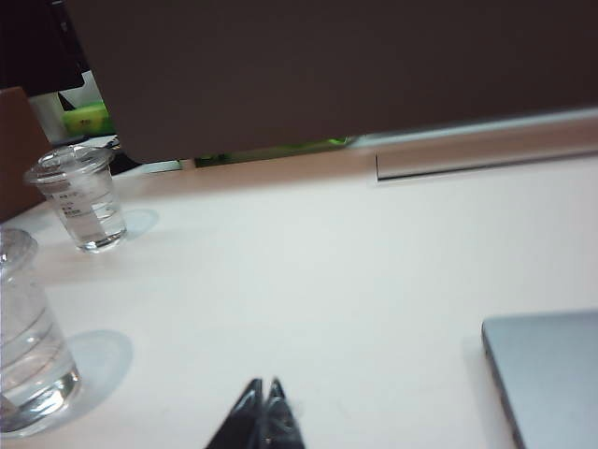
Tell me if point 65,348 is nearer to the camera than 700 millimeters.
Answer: yes
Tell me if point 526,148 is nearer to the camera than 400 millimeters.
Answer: no
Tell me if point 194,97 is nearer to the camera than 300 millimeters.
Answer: no
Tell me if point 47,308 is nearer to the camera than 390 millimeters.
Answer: yes
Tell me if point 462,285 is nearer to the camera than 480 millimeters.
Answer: yes
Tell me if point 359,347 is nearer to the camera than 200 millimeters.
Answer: no
